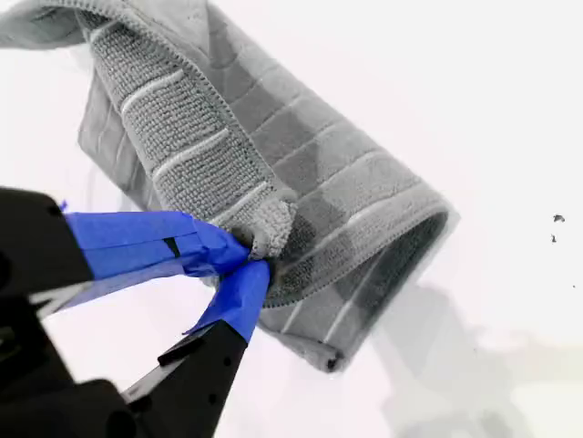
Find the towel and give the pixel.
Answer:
(319,174)

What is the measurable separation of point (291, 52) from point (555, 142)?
0.446 ft

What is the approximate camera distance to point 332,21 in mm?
210

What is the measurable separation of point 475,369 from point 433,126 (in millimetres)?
108

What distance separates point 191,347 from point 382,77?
0.155 metres

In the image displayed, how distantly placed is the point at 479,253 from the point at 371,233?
5.5 centimetres

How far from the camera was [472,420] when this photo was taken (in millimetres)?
182

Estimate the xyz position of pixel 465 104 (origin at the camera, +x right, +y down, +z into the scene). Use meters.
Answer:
(0.073, -0.049, 0.177)

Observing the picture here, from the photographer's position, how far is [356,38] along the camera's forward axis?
0.204 metres

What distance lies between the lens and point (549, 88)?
0.160 meters

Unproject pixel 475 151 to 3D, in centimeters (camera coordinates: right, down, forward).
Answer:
(7.7, -2.9, 17.6)

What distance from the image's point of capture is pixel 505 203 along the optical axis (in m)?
0.171

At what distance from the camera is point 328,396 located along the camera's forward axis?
22.4cm

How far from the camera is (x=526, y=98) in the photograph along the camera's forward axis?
164 mm

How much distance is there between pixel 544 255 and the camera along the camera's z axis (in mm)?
164
